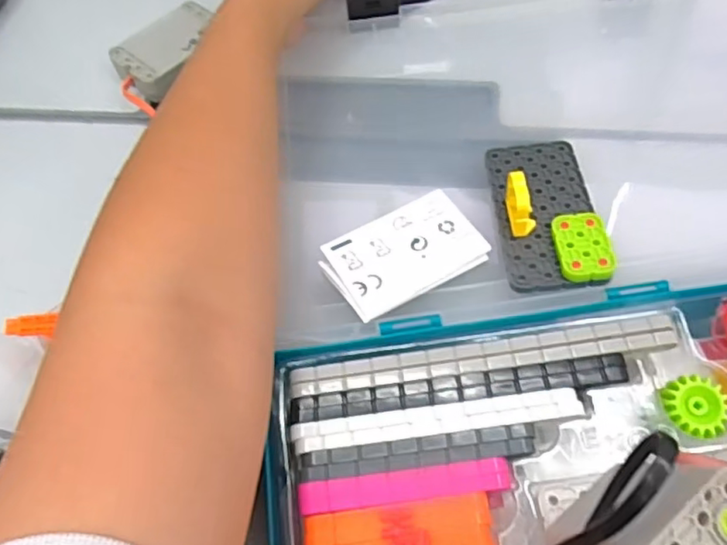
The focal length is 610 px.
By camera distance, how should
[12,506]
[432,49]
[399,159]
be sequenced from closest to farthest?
[12,506]
[399,159]
[432,49]

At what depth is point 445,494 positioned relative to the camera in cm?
24.5

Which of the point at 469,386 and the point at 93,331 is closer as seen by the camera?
the point at 93,331

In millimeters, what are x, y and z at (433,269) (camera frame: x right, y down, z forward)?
(36, -2, 303)

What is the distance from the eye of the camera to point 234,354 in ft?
0.753

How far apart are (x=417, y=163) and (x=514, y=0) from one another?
16.0cm

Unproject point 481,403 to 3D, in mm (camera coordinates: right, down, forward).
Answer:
(52, 57, 261)

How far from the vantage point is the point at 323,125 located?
1.277 feet

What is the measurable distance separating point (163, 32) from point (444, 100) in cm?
20.1

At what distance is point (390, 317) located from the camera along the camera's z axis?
11.42 inches

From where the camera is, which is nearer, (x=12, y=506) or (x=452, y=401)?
(x=12, y=506)

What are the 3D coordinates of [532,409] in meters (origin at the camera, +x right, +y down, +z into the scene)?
(0.073, 0.059, 0.259)

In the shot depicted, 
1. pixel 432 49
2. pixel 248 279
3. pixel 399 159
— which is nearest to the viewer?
pixel 248 279

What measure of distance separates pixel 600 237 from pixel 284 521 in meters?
0.196

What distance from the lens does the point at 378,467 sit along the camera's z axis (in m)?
0.252

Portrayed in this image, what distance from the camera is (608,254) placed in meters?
0.289

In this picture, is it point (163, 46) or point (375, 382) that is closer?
point (375, 382)

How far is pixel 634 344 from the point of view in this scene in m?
0.268

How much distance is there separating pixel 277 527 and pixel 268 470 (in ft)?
0.075

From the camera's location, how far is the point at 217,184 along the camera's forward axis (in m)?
0.262

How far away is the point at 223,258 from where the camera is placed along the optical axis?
246mm

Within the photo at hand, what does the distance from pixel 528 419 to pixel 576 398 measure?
0.079 feet

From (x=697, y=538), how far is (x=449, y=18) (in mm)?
378
